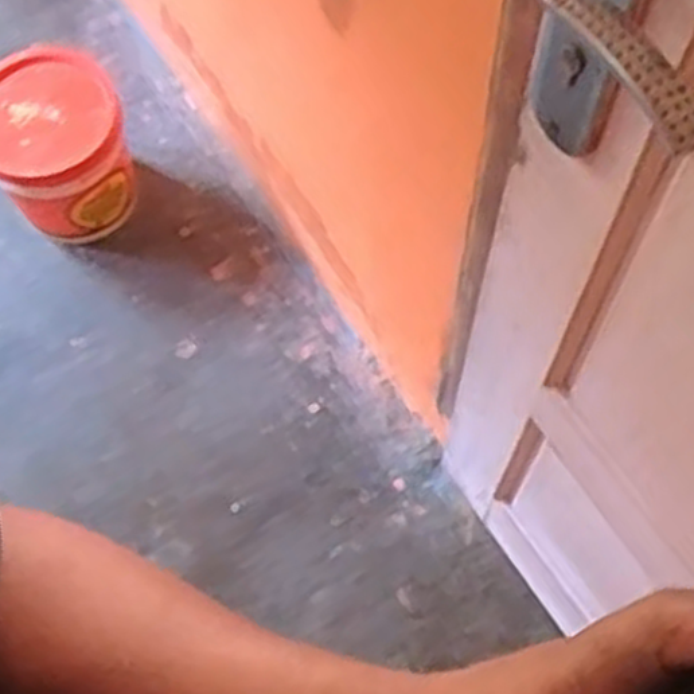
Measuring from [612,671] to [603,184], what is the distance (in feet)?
1.43

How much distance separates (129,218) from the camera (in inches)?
59.82

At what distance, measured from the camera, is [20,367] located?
4.694 ft

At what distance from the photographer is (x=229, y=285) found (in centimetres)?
148.7

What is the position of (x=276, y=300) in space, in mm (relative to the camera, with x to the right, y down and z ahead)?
(-96, -63, 1468)

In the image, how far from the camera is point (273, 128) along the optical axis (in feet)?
4.57

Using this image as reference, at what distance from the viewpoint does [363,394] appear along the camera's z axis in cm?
142.7

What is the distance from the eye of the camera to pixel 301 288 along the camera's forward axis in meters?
1.47

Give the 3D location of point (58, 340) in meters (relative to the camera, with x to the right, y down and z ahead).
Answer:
(-0.386, -0.008, 1.442)

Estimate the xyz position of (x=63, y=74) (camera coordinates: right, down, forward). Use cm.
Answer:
(-36.0, -34.6, 138.5)

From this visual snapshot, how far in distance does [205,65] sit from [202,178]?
0.17 metres

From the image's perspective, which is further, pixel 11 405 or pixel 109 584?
pixel 11 405

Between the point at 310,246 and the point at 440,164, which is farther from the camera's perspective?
the point at 310,246

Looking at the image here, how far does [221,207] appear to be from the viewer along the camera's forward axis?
60.49 inches

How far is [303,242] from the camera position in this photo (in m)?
1.46

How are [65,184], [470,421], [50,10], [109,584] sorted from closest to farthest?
1. [109,584]
2. [470,421]
3. [65,184]
4. [50,10]

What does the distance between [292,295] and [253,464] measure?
0.24 meters

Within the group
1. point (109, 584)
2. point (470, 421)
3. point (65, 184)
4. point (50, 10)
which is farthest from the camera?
point (50, 10)

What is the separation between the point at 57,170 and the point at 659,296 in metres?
0.91

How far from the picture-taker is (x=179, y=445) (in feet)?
4.56

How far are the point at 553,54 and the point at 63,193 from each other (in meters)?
0.91

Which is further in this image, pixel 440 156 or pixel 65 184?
pixel 65 184

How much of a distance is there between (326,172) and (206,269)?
25.4 cm
